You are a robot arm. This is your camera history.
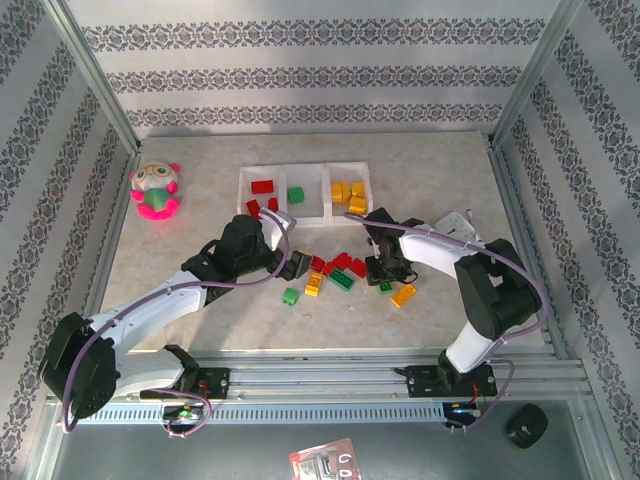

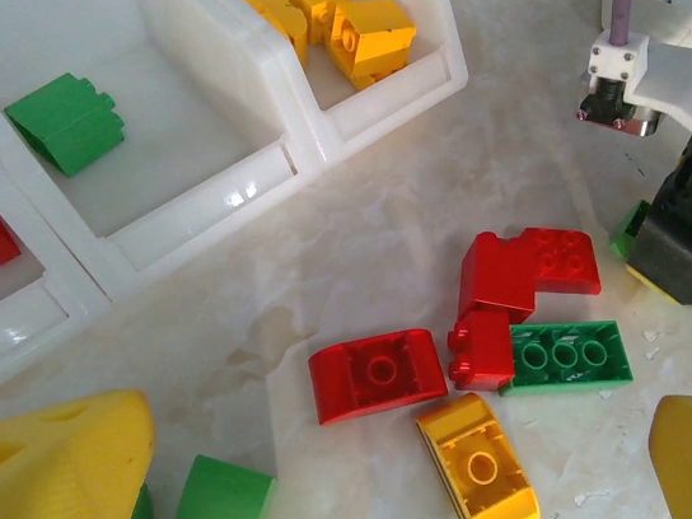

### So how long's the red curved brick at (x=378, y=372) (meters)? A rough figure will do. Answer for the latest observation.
It's about 0.06 metres long.

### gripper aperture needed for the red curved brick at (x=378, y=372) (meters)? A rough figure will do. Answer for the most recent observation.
Maybe 0.03 metres.

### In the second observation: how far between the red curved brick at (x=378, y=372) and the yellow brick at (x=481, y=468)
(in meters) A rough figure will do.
Best guess: 0.06 metres.

